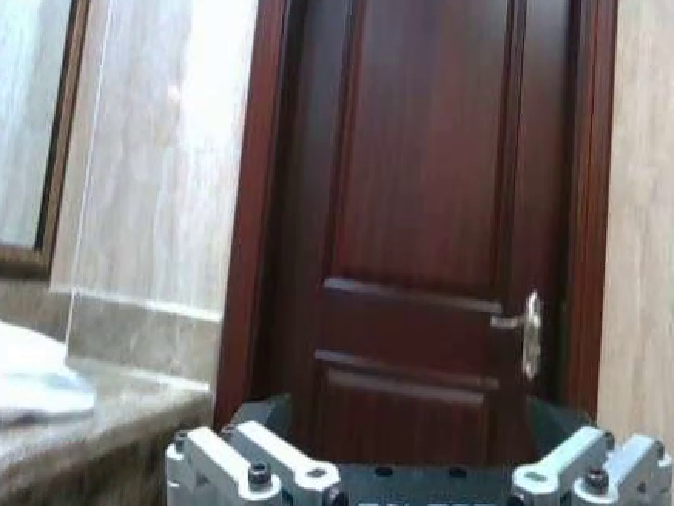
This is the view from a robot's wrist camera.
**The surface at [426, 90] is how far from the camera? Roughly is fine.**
1.22 m.

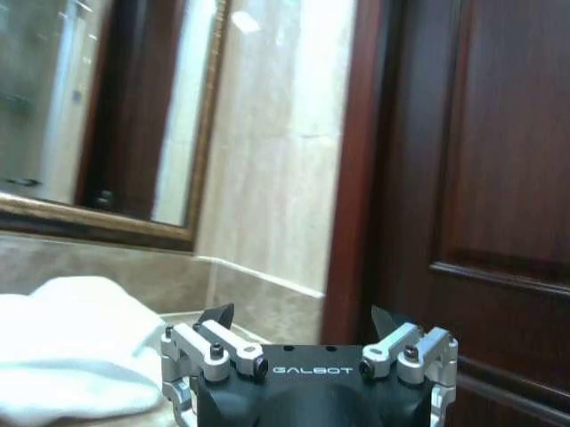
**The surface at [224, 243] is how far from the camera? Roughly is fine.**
0.80 m.

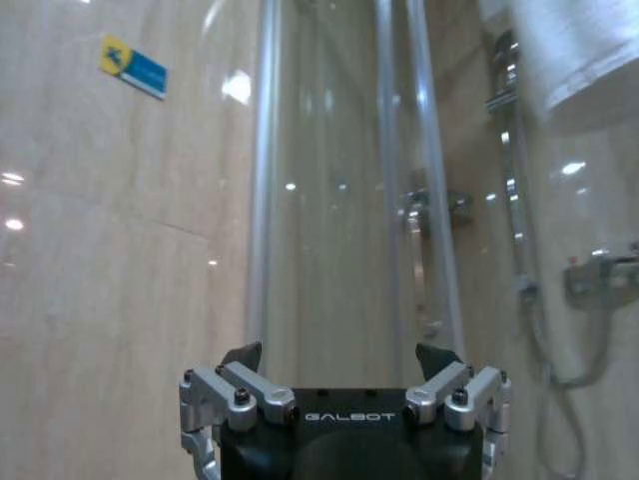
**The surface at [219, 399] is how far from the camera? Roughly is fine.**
0.14 m.

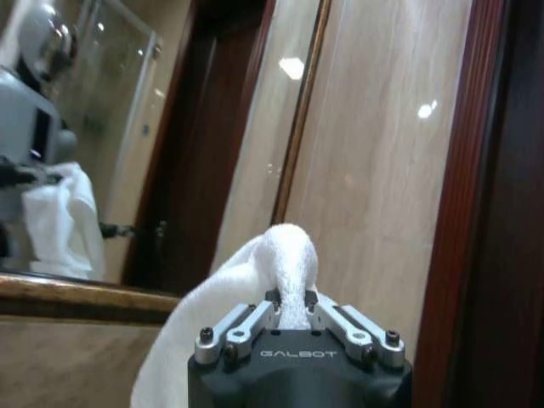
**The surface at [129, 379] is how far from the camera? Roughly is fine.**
0.50 m.

